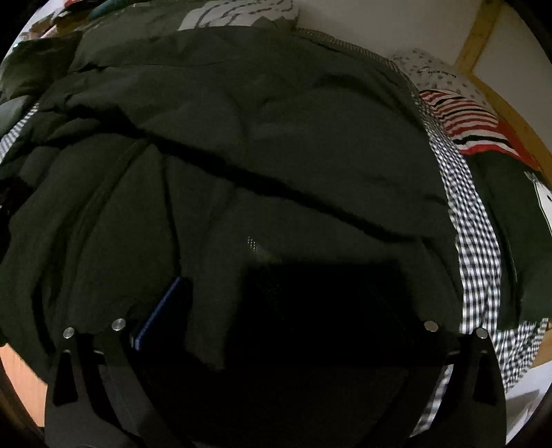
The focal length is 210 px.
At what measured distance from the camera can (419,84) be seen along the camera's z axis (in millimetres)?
496

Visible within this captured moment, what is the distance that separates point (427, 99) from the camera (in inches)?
17.82
